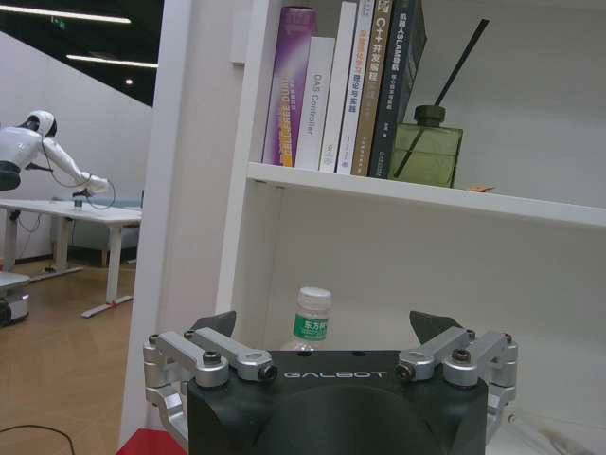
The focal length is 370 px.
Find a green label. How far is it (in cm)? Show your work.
Pixel: (310, 329)
Edges: (295, 325), (326, 330)
Span in the image = √((326 − 295)² + (330 − 325)²) = 31 px
Physical span ≈ 3.8 cm
Depth = focal length × physical span / span in the image = 370 × 3.8 / 31 = 45.4 cm
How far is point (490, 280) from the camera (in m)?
0.625
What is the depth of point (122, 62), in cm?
522.1
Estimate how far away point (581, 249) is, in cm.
60.5
